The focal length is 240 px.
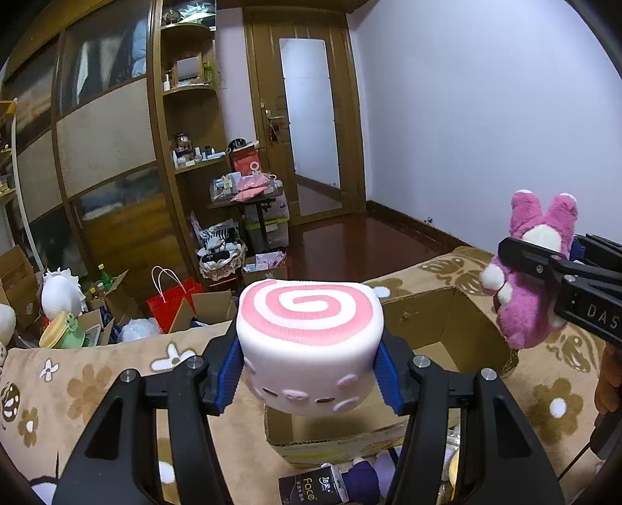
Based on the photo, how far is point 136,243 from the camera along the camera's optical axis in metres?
1.134

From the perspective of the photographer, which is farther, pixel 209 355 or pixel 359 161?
pixel 359 161

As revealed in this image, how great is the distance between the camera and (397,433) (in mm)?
151

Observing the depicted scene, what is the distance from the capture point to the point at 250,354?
89 mm

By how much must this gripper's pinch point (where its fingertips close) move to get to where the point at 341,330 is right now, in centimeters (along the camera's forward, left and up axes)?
(-4.0, -1.3, 0.5)

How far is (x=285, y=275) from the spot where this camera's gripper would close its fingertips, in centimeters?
115.9

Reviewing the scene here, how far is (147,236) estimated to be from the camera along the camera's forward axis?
1146 millimetres

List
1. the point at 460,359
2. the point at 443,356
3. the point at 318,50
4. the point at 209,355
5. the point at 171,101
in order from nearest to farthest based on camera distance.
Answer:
1. the point at 209,355
2. the point at 460,359
3. the point at 443,356
4. the point at 171,101
5. the point at 318,50

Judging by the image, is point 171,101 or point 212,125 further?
point 212,125

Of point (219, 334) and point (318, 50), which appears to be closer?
point (219, 334)

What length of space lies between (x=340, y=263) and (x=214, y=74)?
1433 mm

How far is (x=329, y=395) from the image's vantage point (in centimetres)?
8.8

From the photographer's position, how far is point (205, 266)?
3.845 ft

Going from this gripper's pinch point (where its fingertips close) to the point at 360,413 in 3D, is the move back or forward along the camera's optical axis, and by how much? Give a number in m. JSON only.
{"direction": "forward", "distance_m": 0.113}

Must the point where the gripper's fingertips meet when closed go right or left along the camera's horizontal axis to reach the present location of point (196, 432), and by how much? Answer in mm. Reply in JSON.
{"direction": "left", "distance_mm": 30}

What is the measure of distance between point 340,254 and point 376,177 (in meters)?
0.895

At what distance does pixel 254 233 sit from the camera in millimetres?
1508

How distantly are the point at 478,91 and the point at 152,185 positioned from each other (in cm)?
184.5

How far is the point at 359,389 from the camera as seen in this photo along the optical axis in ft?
0.312

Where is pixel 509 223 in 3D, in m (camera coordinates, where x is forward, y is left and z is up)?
(0.935, -1.070, 0.163)

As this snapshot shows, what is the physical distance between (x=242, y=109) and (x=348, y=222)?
1297 millimetres

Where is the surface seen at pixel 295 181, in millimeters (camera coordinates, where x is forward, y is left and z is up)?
(1907, 103, 592)

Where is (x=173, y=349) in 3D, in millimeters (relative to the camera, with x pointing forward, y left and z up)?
(371, 250, -177)

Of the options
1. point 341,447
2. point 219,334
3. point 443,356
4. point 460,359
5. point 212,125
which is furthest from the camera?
point 212,125

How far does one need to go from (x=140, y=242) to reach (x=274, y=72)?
1555mm

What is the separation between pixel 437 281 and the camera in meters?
0.446

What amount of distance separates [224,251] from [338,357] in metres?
1.227
